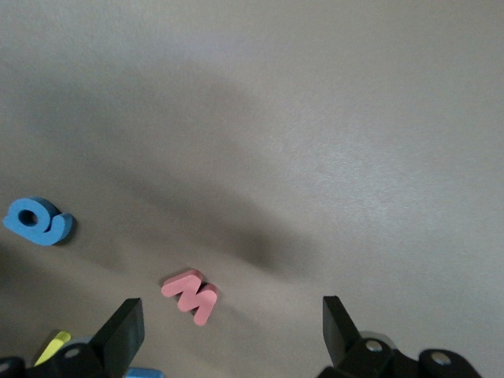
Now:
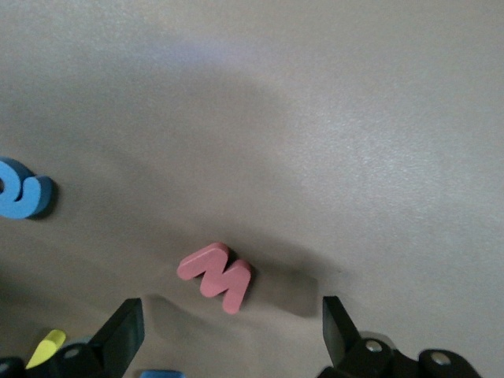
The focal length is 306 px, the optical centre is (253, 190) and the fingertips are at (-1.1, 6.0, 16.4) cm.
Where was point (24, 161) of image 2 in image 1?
[53, 201]
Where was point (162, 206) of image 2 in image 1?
[155, 239]
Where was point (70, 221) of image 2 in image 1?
[84, 248]
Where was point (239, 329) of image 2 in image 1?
[207, 337]
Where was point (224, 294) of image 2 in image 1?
[196, 310]
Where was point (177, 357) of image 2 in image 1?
[158, 358]
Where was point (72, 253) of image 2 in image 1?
[83, 273]
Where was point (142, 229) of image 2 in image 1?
[138, 256]
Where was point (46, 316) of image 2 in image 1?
[57, 321]
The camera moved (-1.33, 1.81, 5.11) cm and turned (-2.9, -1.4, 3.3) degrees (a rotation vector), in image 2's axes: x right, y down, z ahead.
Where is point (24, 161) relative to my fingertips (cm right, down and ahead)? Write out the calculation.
Same point in image 1: (53, 201)
Lens distortion: small
With the camera's turn undone = (53, 201) rotated by (2.9, 1.4, -3.3) degrees = (64, 197)
Parallax in x = 64 − 24 = 40 px
Pixels from centre = 64 − 253 = -189 px
Depth = (focal length × move right − pixels from centre × move ahead) ÷ parallax = (306 × (-1.33) − (-189) × 5.11) ÷ 40 = (-406.98 − (-965.79)) ÷ 40 = 558.81 ÷ 40 = 14.0 cm
Right of the camera = (x − centre x) × depth ÷ focal length = (24 − 253) × 14.0 ÷ 306 = -10.5 cm
Down from the camera = (y − centre y) × depth ÷ focal length = (161 − 190) × 14.0 ÷ 306 = -1.3 cm
Offset = (right, down, depth) − fingertips = (-10.5, -1.3, 14.0) − (-1.1, 6.0, 16.4) = (-9.4, -7.3, -2.4) cm
Would closing now pinch that exact spot? no
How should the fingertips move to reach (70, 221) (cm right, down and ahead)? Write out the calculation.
Same point in image 1: (84, 248)
Lens distortion: small
With the camera's turn undone = (84, 248) rotated by (2.9, 1.4, -3.3) degrees = (98, 241)
Parallax in x = 98 − 70 = 28 px
Pixels from centre = 98 − 253 = -155 px
Depth = (focal length × move right − pixels from centre × move ahead) ÷ parallax = (306 × (-1.33) − (-155) × 5.11) ÷ 28 = (-406.98 − (-792.05)) ÷ 28 = 385.07 ÷ 28 = 13.8 cm
Right of the camera = (x − centre x) × depth ÷ focal length = (70 − 253) × 13.8 ÷ 306 = -8.3 cm
Down from the camera = (y − centre y) × depth ÷ focal length = (221 − 190) × 13.8 ÷ 306 = 1.4 cm
Offset = (right, down, depth) − fingertips = (-8.3, 1.4, 13.8) − (-1.1, 6.0, 16.4) = (-7.2, -4.6, -2.6) cm
Would closing now pinch that exact spot? no
